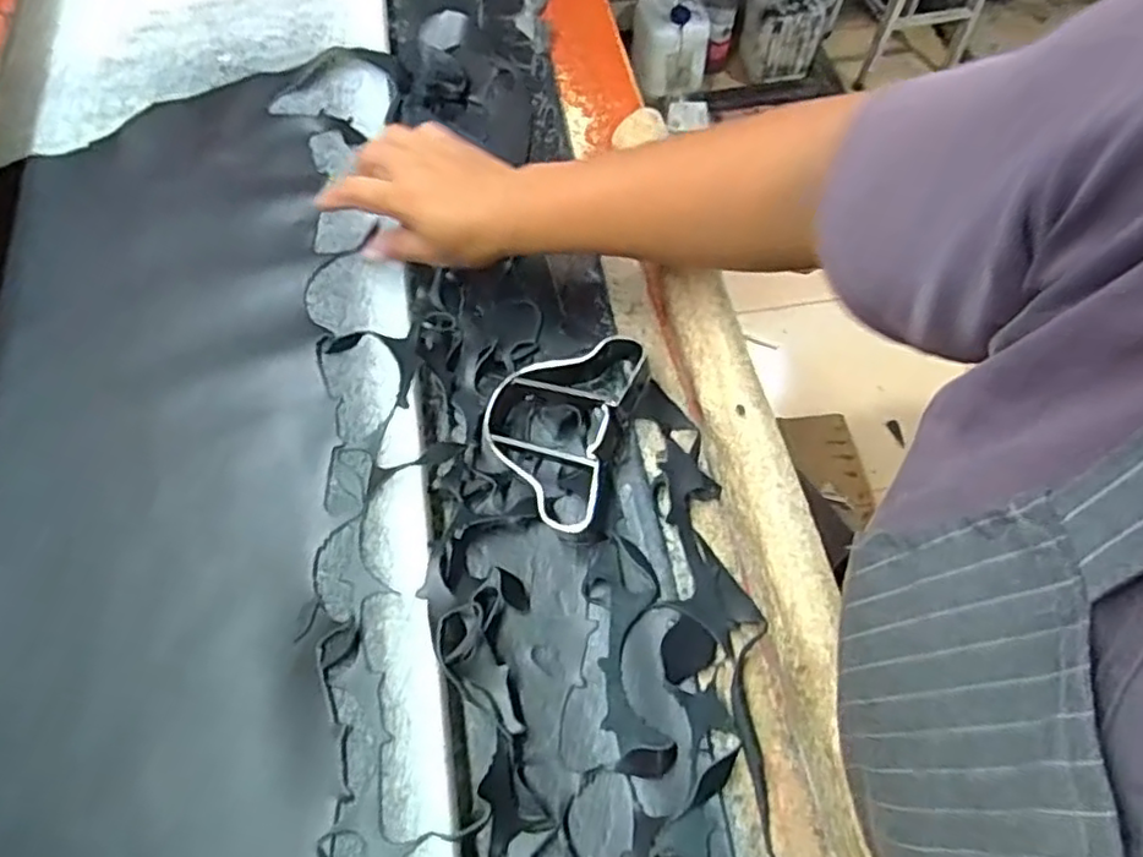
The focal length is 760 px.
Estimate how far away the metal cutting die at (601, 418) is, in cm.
50.3
